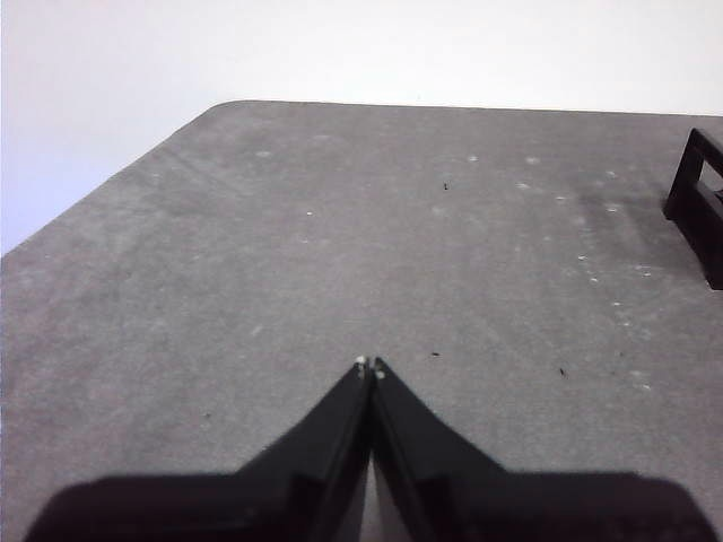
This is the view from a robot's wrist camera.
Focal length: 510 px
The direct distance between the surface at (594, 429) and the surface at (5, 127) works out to 91.1 cm.
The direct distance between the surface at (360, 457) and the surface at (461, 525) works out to 6.1 cm.
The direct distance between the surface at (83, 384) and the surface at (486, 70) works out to 63.1 cm.
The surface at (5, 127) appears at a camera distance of 79.2 cm.
